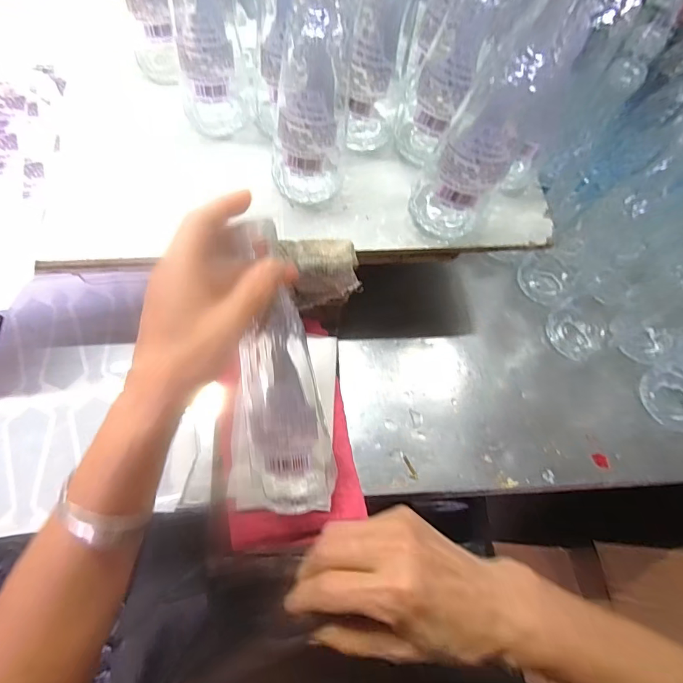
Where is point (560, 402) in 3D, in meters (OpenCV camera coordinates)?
(0.225, 0.063, 0.488)

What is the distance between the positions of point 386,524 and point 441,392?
21.8 centimetres

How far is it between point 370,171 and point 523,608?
14.23 inches

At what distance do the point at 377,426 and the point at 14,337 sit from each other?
401 mm

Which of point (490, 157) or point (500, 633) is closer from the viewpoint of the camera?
point (500, 633)

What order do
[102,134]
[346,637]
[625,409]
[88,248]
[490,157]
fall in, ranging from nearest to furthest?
[346,637], [490,157], [88,248], [102,134], [625,409]

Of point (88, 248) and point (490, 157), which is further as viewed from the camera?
point (88, 248)

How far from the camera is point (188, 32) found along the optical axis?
322 millimetres

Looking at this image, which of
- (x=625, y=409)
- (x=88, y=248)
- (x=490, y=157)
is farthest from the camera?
(x=625, y=409)

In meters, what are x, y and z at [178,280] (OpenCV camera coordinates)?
(-0.092, -0.034, 0.226)

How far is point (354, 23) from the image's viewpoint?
319 mm

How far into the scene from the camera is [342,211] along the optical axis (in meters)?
0.400

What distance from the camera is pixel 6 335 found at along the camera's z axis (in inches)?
16.52

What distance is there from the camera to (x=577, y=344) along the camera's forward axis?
50.8cm

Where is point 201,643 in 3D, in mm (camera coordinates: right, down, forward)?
(-135, 287, 397)

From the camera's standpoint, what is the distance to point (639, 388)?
0.500m

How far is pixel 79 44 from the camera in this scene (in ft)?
1.402

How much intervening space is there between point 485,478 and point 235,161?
0.396 meters

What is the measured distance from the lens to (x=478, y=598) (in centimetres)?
26.1

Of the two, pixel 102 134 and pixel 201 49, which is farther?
pixel 102 134

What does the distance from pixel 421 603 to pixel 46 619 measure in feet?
0.678

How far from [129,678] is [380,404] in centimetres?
36.4

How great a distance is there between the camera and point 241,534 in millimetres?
334
